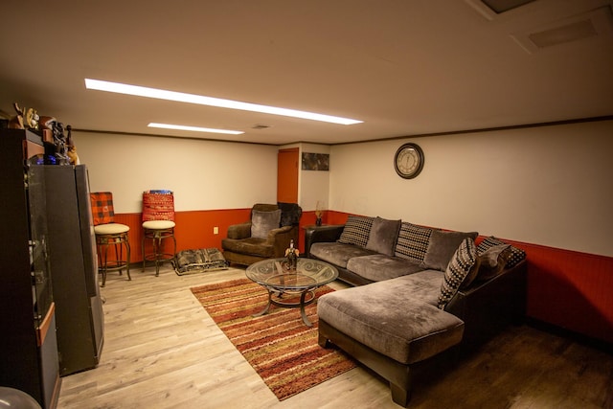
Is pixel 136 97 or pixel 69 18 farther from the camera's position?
pixel 136 97

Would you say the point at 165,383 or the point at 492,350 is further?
the point at 492,350

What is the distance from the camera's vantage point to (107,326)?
3.00 metres

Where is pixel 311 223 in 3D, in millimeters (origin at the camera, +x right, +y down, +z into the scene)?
(101, 368, 5898)

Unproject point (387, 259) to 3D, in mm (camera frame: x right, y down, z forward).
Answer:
(1029, 694, 3904)

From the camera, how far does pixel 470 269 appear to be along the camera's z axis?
7.71ft

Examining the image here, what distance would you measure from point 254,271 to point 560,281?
3.13 meters

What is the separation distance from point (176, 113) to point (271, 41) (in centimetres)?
210

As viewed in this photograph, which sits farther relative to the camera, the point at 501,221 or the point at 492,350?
the point at 501,221

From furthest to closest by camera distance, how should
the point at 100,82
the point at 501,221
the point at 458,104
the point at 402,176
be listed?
the point at 402,176
the point at 501,221
the point at 458,104
the point at 100,82

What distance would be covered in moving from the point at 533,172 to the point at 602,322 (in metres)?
1.52

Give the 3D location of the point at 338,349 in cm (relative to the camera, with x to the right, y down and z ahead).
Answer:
(28, 128, 272)

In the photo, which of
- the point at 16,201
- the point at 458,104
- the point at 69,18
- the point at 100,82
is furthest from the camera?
the point at 458,104

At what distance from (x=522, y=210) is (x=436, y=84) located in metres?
2.25

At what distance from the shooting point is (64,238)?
2.22m

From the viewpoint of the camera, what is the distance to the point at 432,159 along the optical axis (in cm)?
417

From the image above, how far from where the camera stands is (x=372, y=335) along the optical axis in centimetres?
218

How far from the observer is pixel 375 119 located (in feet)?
10.3

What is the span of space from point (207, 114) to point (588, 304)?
4.13 m

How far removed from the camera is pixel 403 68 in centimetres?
162

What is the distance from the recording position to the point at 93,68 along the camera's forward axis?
1.74 m

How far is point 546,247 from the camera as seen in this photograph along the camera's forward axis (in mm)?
3160

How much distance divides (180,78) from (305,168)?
372 centimetres
